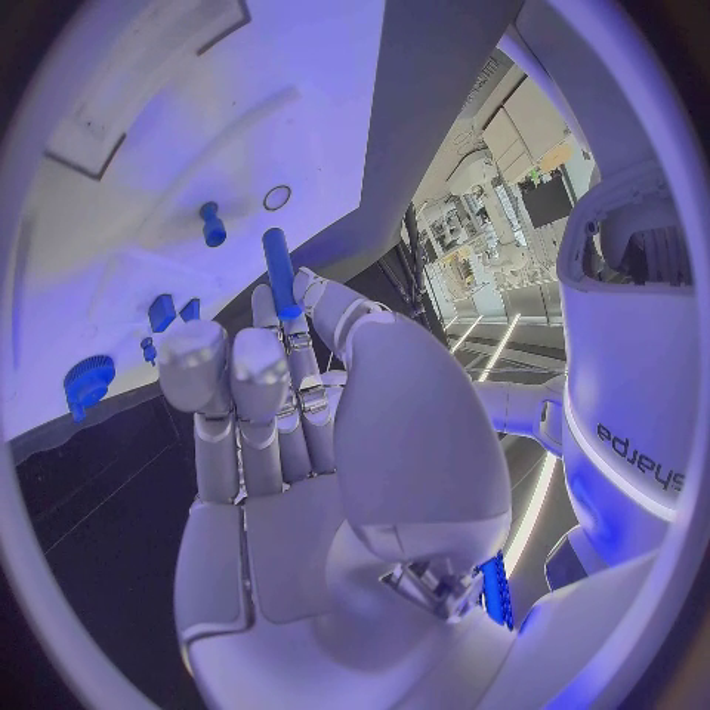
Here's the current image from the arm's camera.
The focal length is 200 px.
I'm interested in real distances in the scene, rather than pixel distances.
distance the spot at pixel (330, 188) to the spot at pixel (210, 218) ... 11.2 cm
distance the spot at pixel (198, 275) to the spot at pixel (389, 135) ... 19.2 cm
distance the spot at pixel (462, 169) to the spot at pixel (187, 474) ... 334.0 cm
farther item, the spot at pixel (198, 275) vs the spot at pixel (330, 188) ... The spot at pixel (330, 188)
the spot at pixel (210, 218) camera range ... 9.1 cm
